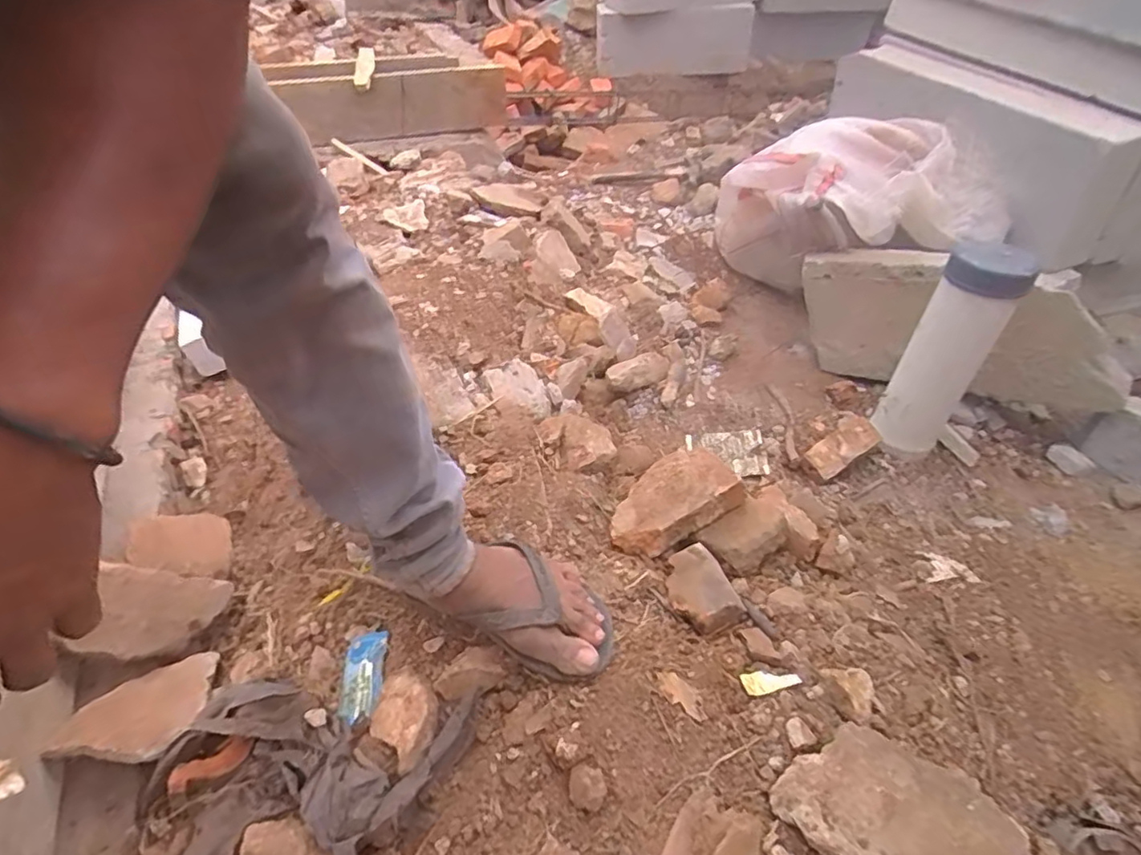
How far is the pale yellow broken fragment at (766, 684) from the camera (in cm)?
56.3
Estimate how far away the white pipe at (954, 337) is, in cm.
80.1
